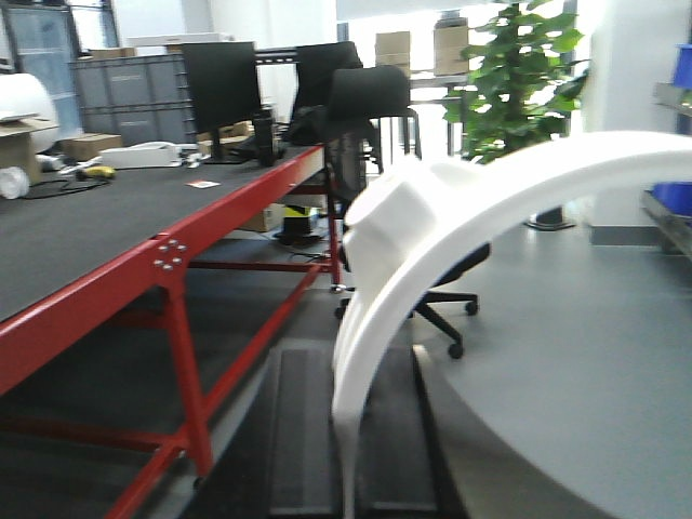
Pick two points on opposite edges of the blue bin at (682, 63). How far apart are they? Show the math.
True size ≈ 16.1 cm
Edges: (682, 44), (682, 87)
Apparent size = 87 - 44 = 43 px
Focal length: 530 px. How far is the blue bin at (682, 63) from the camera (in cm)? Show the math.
Distance = focal length × true size / apparent size = 530 × 16.1 / 43 = 198.4 cm
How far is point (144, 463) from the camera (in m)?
1.633
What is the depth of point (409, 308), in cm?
8.4
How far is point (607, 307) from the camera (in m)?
2.285
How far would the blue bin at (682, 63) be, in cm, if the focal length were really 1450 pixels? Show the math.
Distance = focal length × true size / apparent size = 1450 × 16.1 / 43 = 542.9 cm
